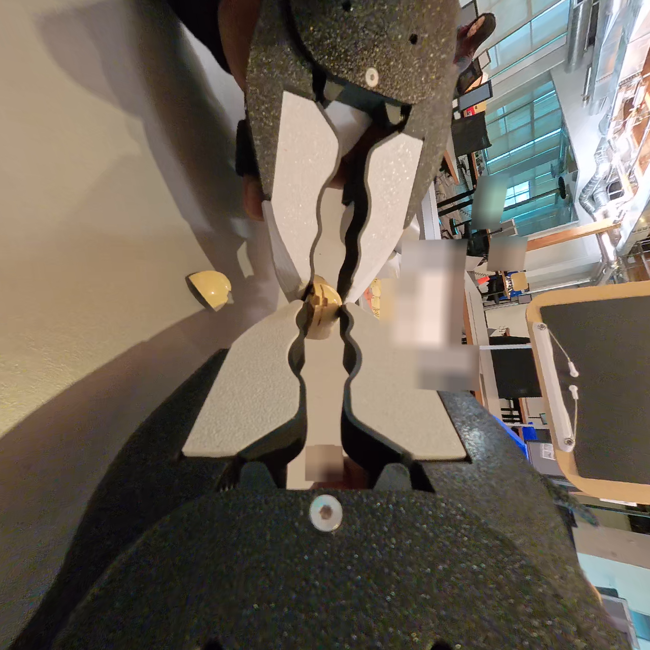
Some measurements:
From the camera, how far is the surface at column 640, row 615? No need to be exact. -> Roughly 4.51 metres from the viewpoint.
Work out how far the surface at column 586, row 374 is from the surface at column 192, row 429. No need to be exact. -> Looks like 0.61 metres.
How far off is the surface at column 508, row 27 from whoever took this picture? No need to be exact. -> About 4.99 metres from the camera.
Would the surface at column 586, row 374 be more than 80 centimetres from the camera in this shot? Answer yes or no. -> no
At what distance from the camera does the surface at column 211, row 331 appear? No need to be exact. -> 0.15 metres, roughly.
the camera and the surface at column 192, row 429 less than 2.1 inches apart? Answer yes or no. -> no
